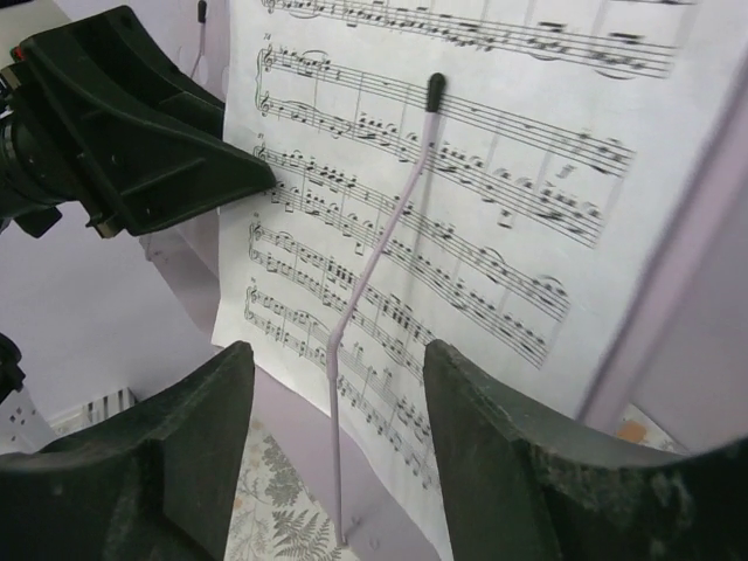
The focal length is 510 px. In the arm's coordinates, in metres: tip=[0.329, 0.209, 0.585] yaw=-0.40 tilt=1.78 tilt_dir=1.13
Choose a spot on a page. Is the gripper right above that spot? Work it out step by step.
Page: at (593, 81)
Where the gripper would land: (391, 531)
Offset right in the picture ≈ 0.083 m
Offset up in the picture ≈ 0.040 m
Picture right, in the arm's axes = (cos(yaw), sin(yaw)) = (cos(-0.40), sin(-0.40)) = (0.921, -0.389)
Picture up, in the arm's axes = (-sin(yaw), cos(yaw)) = (0.389, 0.921)
Move = offset right · picture right + offset up · picture up = 0.083 · (0.921, -0.389) + 0.040 · (0.389, 0.921) = (0.092, 0.005) m
Target = tip + move = (0.329, 0.209) + (0.092, 0.005) = (0.421, 0.214) m
Length of the move = √(0.092² + 0.005²) = 0.092 m
Lined up (within 0.02 m)? 0.092 ≥ 0.02, so no
